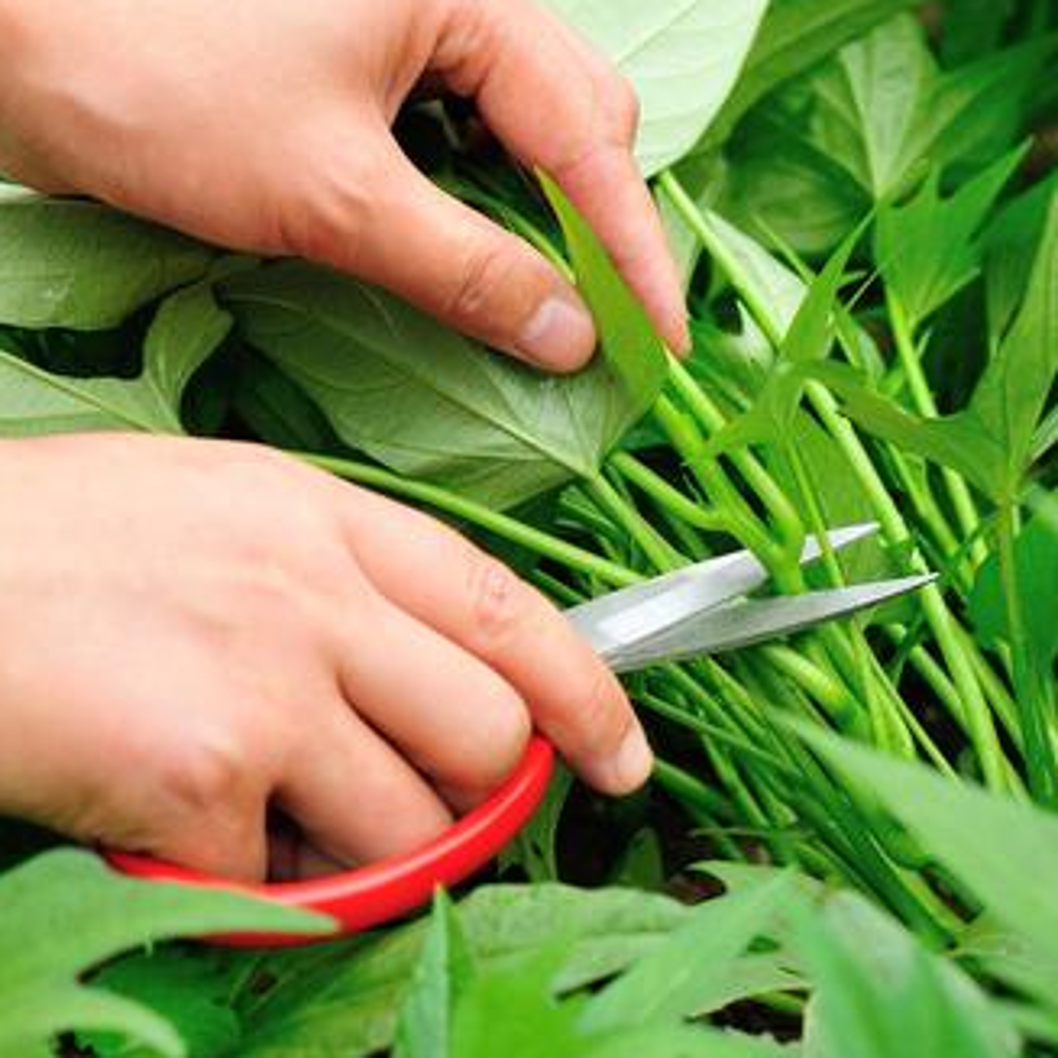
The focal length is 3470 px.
How far does the camera sit from the scissors at <499, 816>?
67.7 cm
